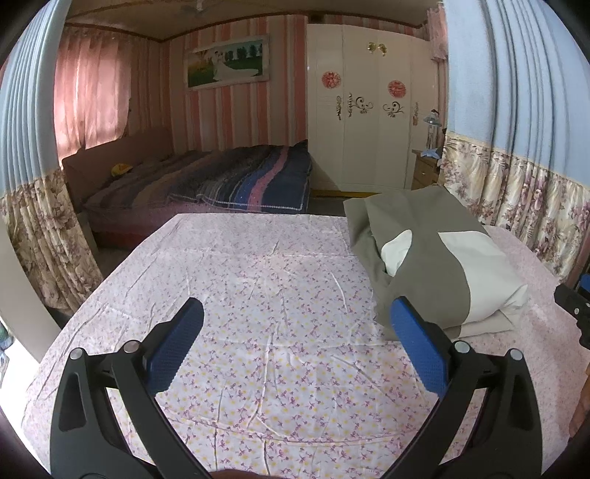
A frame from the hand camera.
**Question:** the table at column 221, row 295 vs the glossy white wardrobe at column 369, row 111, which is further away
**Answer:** The glossy white wardrobe

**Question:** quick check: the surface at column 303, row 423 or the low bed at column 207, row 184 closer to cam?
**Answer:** The surface at column 303, row 423

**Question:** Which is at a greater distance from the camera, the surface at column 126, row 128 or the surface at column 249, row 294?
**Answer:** The surface at column 126, row 128

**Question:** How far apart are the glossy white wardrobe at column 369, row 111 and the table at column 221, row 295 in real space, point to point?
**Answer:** 2.603 m

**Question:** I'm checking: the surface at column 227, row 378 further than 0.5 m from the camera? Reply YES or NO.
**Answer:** NO

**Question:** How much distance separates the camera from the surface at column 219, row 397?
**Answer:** 0.186 m

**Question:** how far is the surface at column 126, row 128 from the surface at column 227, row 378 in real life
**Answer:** 3.315 m

